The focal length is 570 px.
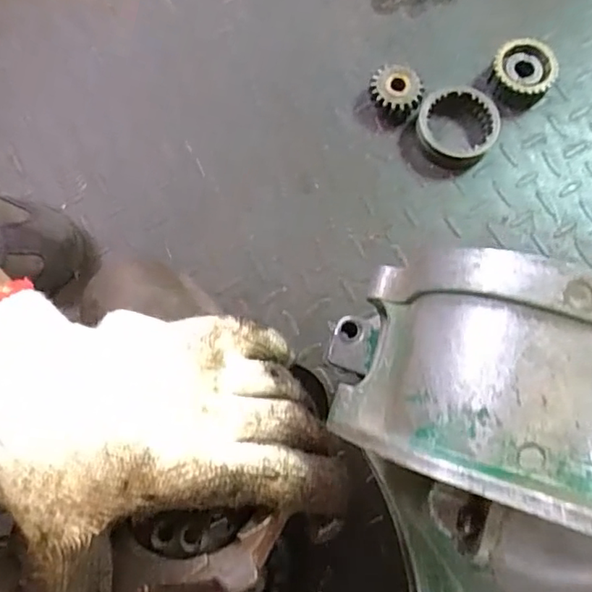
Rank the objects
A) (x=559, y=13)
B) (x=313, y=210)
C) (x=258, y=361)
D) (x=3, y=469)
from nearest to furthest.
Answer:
(x=3, y=469), (x=258, y=361), (x=313, y=210), (x=559, y=13)

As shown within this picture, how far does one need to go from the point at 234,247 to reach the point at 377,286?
23.8cm

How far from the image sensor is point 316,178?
0.501 meters

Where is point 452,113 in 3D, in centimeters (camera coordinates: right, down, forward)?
(13.8, -16.1, 50.4)

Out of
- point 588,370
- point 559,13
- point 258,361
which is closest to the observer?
point 588,370

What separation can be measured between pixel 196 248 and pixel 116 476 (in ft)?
0.938

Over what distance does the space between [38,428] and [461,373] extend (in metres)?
0.169

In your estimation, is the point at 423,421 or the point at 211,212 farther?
the point at 211,212

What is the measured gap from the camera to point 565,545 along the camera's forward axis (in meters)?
0.228

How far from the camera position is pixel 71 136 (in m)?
0.514

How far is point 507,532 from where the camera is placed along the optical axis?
246 millimetres

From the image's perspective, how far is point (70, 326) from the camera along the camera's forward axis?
27.0 centimetres

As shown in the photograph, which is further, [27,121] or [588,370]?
[27,121]

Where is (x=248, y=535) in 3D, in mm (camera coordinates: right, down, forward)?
(-20, 102, 242)

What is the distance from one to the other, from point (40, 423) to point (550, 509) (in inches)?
7.62

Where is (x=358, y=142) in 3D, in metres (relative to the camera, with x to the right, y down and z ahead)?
(0.056, -0.138, 0.512)

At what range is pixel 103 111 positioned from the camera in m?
0.517

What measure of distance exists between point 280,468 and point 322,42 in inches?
16.99

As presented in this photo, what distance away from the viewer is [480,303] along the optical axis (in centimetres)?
20.4

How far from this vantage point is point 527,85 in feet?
1.655

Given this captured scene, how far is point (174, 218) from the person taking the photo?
0.498 meters

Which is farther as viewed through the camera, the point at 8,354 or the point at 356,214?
the point at 356,214

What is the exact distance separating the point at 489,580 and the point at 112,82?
1.608ft
